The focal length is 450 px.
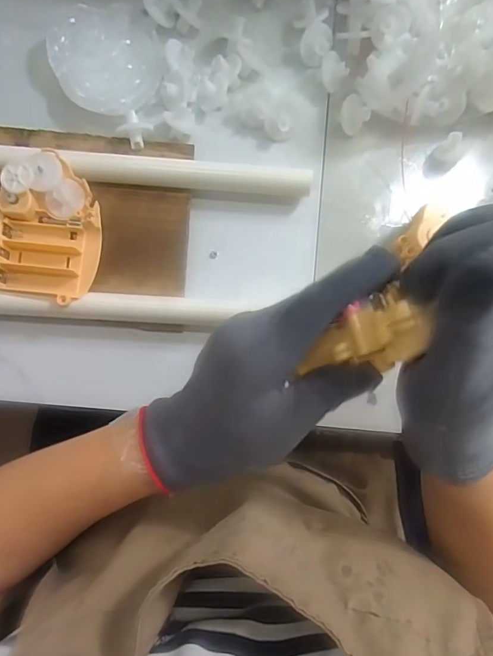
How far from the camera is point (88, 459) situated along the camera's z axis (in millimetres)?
243

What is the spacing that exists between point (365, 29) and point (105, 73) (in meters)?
0.20

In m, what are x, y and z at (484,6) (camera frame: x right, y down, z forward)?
(0.170, -0.227, 0.354)

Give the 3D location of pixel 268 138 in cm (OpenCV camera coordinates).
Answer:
(1.7, -15.3, 38.4)

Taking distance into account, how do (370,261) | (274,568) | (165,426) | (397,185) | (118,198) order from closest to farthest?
(274,568)
(370,261)
(165,426)
(118,198)
(397,185)

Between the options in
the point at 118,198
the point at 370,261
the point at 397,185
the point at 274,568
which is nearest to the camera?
the point at 274,568

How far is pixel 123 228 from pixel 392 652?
1.030 feet

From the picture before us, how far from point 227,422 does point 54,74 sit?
31.2cm

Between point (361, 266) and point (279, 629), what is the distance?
17.7cm

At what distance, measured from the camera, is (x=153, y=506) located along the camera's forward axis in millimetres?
276

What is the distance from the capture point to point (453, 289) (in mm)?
177

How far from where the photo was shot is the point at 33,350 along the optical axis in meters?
0.34

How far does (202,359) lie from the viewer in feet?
0.77

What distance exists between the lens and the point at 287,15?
39.0cm

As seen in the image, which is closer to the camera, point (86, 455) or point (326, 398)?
point (326, 398)

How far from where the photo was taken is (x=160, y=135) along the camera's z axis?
367 millimetres

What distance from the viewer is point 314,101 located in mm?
391

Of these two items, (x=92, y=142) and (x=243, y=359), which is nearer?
(x=243, y=359)

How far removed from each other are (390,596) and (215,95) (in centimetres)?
36.4

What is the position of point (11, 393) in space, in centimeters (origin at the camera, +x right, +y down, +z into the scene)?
(-18.2, 5.2, 33.5)

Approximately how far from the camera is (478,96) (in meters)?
0.37

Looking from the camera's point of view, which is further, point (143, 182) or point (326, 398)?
point (143, 182)

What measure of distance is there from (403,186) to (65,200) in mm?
266
